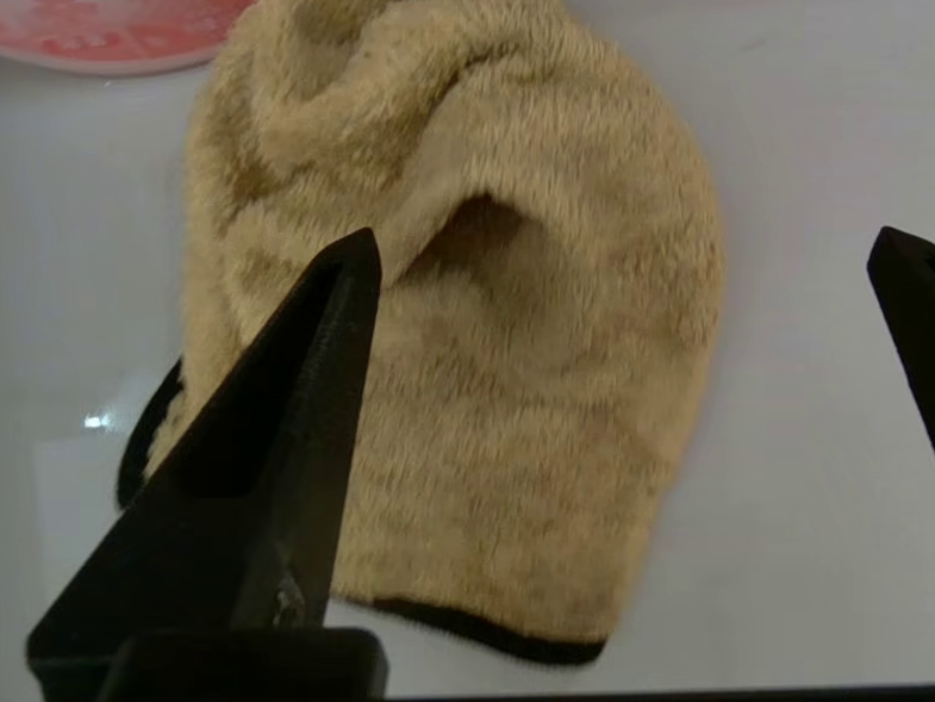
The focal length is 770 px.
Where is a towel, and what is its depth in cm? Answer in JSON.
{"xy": [424, 113], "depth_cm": 14.2}
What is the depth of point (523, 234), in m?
0.137
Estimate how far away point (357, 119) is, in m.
0.140
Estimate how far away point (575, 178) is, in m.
0.136
